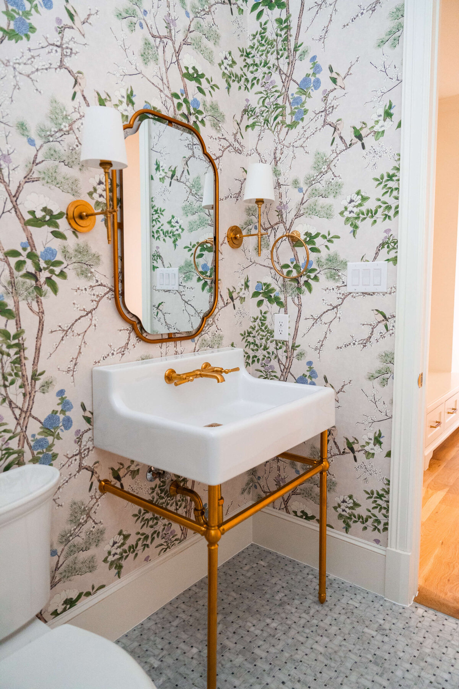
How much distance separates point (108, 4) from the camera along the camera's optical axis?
133 cm

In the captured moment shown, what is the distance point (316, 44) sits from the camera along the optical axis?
170 cm

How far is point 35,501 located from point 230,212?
54.2 inches

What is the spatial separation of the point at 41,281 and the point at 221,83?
1.18 meters

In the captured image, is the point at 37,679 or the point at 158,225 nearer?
the point at 37,679

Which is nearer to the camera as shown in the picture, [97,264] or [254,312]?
[97,264]

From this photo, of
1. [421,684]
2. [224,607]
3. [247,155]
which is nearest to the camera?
[421,684]

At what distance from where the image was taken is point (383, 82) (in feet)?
5.06

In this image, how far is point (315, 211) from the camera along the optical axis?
5.78 feet

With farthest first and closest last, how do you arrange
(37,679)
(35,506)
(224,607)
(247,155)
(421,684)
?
(247,155), (224,607), (421,684), (35,506), (37,679)

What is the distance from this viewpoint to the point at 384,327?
5.31 feet

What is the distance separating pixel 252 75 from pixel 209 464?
171 cm

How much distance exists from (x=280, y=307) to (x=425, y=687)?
139cm

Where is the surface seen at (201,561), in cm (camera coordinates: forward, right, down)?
(181, -12, 91)

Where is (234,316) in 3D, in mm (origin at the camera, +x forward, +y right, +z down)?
(1957, 22, -128)

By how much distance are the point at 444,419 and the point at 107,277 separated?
8.27 feet

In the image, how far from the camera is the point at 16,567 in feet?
3.23

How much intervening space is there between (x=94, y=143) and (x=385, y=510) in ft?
5.29

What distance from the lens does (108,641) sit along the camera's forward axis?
0.94 metres

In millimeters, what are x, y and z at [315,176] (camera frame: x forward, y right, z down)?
(1752, 349, -681)

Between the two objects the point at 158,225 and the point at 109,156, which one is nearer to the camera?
the point at 109,156

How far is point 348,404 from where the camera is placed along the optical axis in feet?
5.72

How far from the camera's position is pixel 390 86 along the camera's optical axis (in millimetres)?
1528
